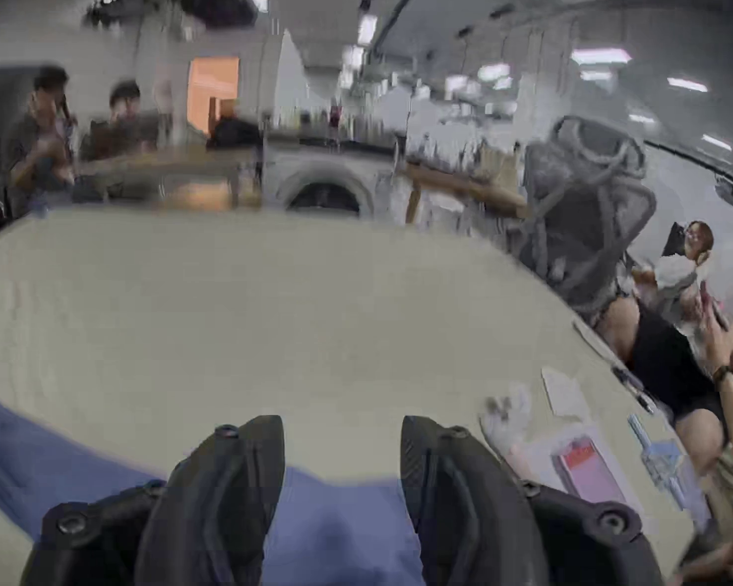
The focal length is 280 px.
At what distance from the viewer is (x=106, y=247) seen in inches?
19.31

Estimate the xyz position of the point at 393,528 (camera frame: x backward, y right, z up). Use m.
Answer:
(-0.186, 0.028, -0.200)

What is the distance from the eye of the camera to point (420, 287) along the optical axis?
0.585 metres

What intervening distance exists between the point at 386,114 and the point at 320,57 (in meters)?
2.380

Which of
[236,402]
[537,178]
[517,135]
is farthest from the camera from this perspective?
[517,135]

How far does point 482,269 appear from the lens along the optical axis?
757mm

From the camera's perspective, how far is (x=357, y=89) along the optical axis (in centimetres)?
626.9

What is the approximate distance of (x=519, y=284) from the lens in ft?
2.390

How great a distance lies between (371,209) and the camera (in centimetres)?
128.7

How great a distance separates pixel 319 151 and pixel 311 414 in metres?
1.111

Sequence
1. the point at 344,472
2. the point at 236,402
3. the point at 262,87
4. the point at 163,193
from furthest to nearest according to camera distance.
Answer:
the point at 262,87 > the point at 163,193 > the point at 236,402 > the point at 344,472

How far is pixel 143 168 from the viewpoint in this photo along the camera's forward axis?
819mm

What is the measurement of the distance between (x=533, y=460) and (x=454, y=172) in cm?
130.7

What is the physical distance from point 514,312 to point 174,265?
723mm

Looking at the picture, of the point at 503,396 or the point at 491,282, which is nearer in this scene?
the point at 503,396

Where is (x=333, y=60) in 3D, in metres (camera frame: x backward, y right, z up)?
(-5.718, -0.713, 6.083)

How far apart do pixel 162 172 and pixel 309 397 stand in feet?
3.785

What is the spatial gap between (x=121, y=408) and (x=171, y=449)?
8.5 cm

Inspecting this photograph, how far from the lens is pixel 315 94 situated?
6167mm

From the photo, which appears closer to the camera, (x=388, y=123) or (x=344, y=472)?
(x=344, y=472)

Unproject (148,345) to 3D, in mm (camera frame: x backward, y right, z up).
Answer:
(-295, -288, -70)

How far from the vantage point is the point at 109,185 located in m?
0.965
